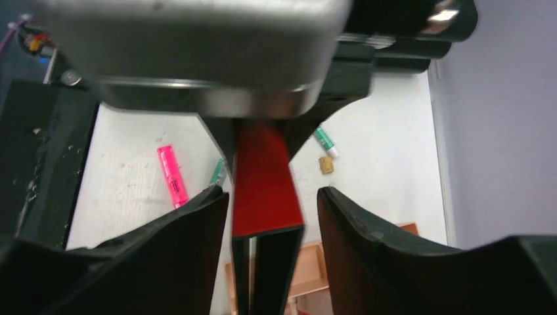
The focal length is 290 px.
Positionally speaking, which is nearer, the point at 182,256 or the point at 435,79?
the point at 182,256

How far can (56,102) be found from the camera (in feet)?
1.61

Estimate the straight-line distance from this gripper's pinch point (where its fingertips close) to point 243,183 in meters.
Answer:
0.06

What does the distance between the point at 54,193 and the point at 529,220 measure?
31.07 inches

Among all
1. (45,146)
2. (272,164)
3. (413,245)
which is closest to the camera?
(413,245)

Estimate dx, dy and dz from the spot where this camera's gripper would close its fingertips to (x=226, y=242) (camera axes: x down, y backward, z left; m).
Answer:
(0.130, -0.346, 0.083)

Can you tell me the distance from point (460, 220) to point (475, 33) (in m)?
0.41

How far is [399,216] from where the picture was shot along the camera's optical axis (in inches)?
22.93

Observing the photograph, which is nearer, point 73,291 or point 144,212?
point 73,291

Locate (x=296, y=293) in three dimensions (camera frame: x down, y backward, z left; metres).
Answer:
(0.206, -0.428, -0.030)

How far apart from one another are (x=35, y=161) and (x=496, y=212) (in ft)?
2.69

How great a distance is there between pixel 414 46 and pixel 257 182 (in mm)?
590

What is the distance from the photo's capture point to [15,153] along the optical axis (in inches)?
17.90

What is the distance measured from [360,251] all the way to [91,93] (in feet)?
1.88

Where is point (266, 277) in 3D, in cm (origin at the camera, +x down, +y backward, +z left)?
(3.6, -8.5, 0.3)

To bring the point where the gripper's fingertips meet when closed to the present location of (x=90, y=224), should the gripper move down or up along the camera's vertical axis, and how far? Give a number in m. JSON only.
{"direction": "down", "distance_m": 0.090}

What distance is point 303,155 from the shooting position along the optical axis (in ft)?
1.87

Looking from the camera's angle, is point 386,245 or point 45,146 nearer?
point 386,245

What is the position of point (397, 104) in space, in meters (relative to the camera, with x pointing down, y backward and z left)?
(-0.121, -0.656, -0.279)

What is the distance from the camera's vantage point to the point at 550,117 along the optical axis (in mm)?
464

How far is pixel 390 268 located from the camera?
0.06 m

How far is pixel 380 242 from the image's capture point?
75mm

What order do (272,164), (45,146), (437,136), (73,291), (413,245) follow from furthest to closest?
(437,136) → (45,146) → (272,164) → (413,245) → (73,291)

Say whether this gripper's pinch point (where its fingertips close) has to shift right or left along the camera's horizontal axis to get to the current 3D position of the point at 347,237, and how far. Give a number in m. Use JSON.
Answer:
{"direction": "right", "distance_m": 0.026}

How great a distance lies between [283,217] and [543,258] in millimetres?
53

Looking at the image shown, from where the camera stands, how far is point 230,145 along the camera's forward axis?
156 millimetres

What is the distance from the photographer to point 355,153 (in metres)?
0.60
